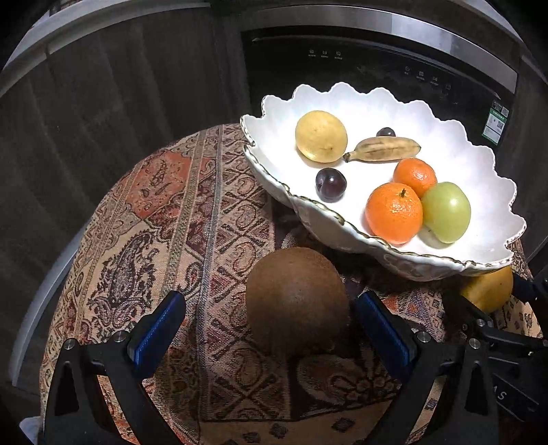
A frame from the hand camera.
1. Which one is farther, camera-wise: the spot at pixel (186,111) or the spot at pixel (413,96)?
The spot at pixel (186,111) is deeper.
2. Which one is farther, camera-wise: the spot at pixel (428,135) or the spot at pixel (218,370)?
The spot at pixel (428,135) is deeper.
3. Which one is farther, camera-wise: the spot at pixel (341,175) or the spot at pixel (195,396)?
The spot at pixel (341,175) is deeper.
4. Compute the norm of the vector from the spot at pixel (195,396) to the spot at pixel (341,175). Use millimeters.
Around 201 mm.
